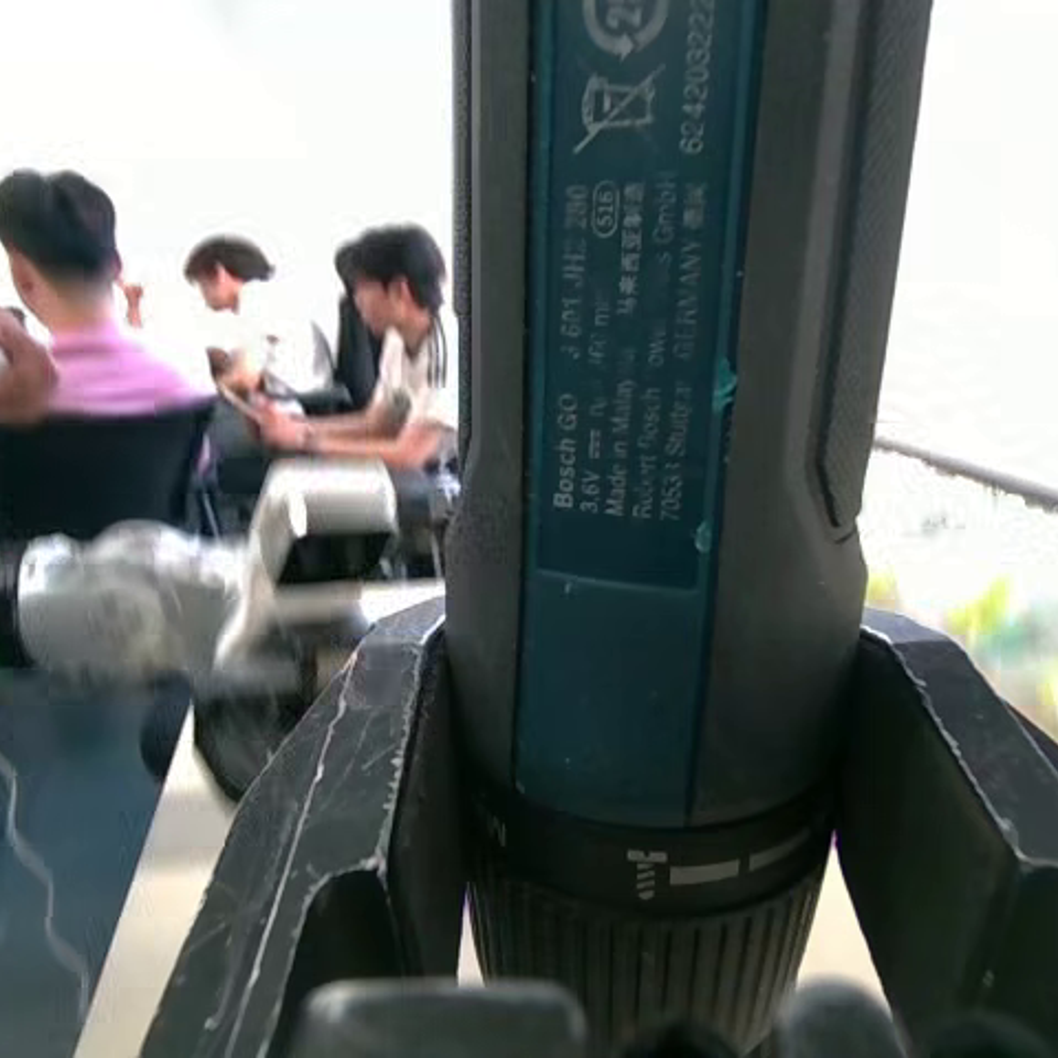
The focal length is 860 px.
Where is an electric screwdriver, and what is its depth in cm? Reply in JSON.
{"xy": [673, 331], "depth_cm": 5.9}
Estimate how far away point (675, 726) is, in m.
0.07
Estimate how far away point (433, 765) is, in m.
0.07
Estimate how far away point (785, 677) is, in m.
0.07
